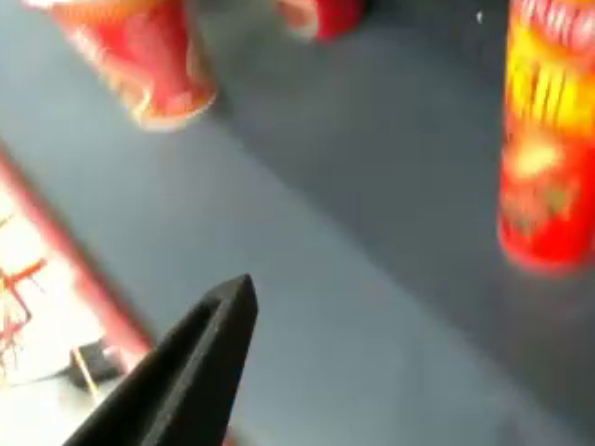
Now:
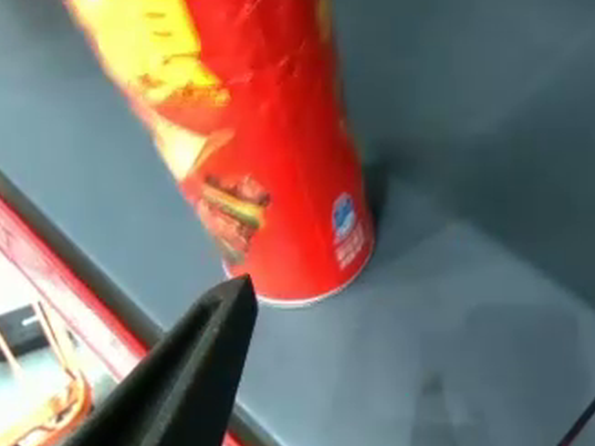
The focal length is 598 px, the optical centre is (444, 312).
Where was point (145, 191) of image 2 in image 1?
[273, 349]
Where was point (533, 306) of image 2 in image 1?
out of view
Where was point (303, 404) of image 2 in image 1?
out of view
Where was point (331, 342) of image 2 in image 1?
out of view
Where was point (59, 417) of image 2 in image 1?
out of view
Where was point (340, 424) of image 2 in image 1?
out of view
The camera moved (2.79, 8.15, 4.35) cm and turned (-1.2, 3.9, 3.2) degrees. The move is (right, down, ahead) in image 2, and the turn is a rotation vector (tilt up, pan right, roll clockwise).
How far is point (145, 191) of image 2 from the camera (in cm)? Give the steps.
Same point in image 1: (273, 349)
Lens distortion: small
With the camera's turn undone = (273, 349) rotated by (1.2, -3.9, -3.2) degrees = (230, 348)
Disparity in y = 348 - 191 = 157 px
Pixels from centre = 348 - 312 = 36 px
Depth = (focal length * move down - pixels from centre * move ahead) / disparity = (598 * 8.15 - 36 * 4.35) / 157 = (4873.7 - 156.6) / 157 = 4717.1 / 157 = 30.0 cm
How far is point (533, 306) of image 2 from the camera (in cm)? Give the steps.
Same point in image 1: out of view, so can't triangulate
Depth by eye: about 25.8 cm
